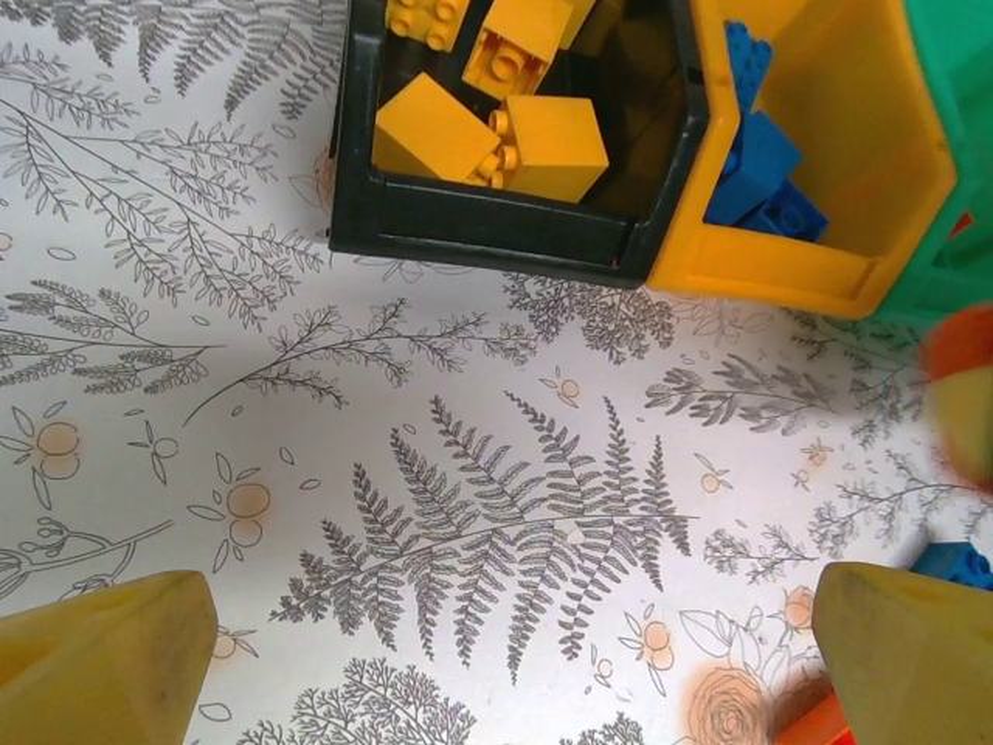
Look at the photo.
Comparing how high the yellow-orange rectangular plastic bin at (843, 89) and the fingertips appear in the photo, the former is higher.
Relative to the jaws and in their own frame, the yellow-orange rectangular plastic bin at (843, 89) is 16.2 centimetres right, 6.9 centimetres up and 25.1 centimetres forward.
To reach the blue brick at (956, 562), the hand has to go right.
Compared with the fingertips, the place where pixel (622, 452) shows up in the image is higher.
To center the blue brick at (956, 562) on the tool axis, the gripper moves 20.0 centimetres right and 12.0 centimetres down.
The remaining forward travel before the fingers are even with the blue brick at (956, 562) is 13.4 centimetres.
